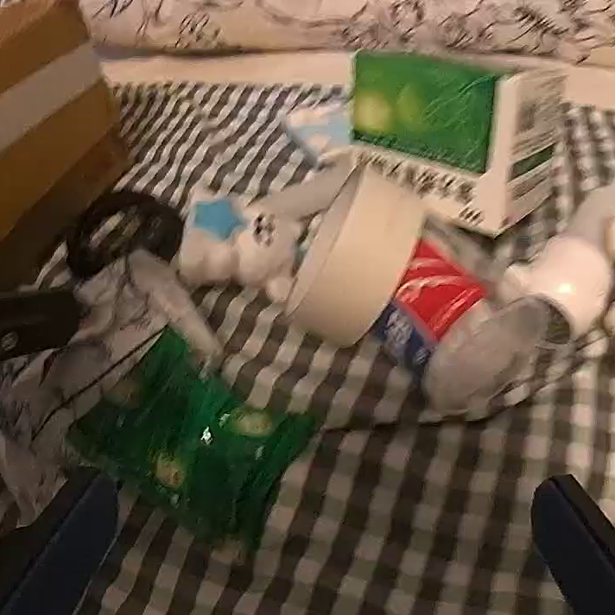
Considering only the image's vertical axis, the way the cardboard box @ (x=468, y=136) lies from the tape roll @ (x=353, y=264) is up.
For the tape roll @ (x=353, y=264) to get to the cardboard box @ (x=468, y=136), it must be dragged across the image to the right.
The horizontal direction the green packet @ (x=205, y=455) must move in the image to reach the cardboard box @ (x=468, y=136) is right.
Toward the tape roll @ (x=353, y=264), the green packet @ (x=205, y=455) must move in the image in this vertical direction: up.
